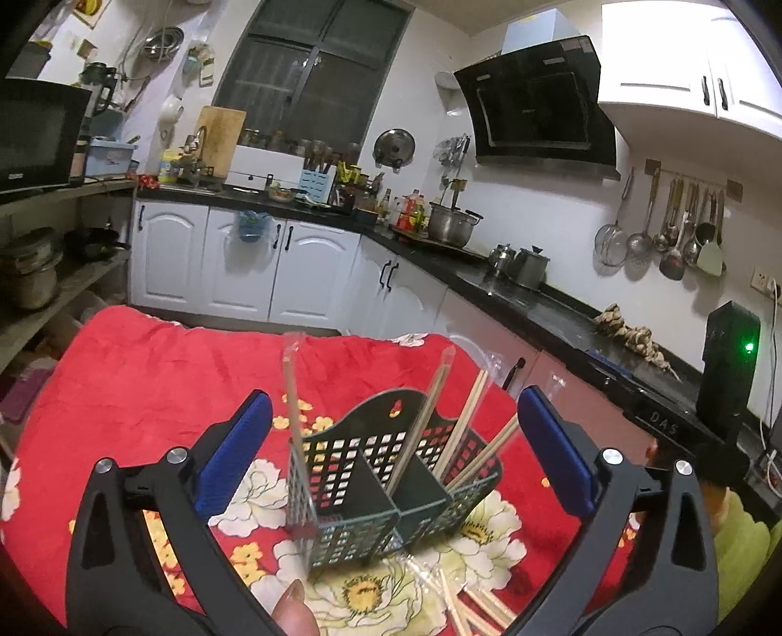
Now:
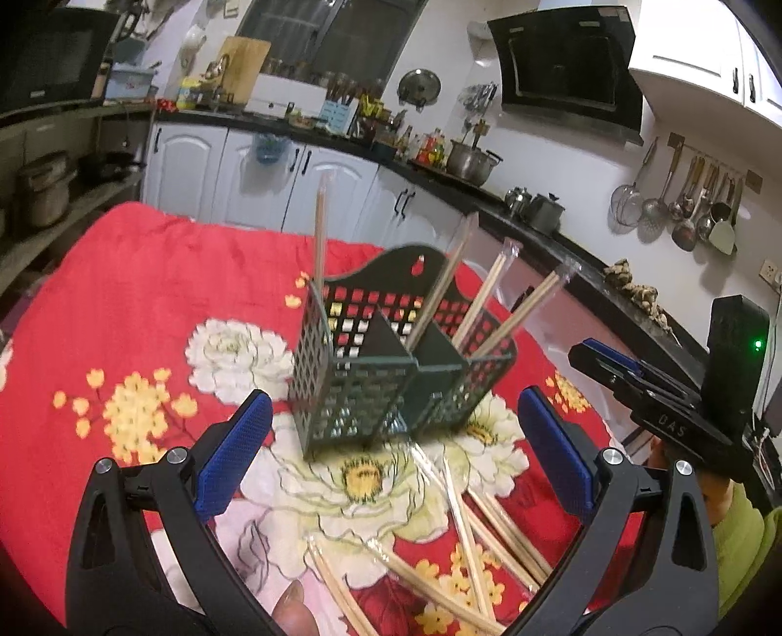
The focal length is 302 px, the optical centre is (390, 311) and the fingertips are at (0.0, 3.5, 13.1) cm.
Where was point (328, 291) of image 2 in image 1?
[309, 446]
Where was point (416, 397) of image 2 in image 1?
[405, 525]
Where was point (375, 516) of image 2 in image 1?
[377, 624]
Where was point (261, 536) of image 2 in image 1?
out of view
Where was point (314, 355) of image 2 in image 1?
[304, 502]
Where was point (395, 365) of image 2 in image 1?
[377, 518]
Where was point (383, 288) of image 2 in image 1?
[363, 435]
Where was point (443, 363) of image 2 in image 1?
[426, 503]
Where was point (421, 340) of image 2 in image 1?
[403, 477]
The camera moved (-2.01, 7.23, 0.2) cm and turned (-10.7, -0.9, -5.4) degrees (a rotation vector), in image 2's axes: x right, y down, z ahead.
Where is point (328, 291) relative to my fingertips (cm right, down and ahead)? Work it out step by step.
In image 1: (309, 446)
Lens distortion: too large to triangulate
Depth by eye ≈ 22.7 cm
Right of the camera = (x - centre x) · depth / focal length = (328 - 390) · 22.7 / 302 = -4.7 cm
Down from the camera = (y - centre y) · depth / focal length = (291 - 311) · 22.7 / 302 = -1.5 cm
Offset = (right, down, depth) - fingertips = (-4.7, -1.5, 22.7) - (0.0, 3.5, 13.1) = (-4.7, -5.0, 9.6) cm
Would the fingertips close on that exact spot? no
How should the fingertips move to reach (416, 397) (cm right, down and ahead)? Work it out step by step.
In image 1: (405, 525)
Lens distortion: too large to triangulate
Depth by eye ≈ 24.1 cm
Right of the camera ≈ 2.1 cm
Down from the camera ≈ 7.1 cm
Offset = (right, down, depth) - fingertips = (2.1, 7.1, 24.1) - (0.0, 3.5, 13.1) = (2.1, 3.6, 11.0) cm
Would the fingertips close on that exact spot? no
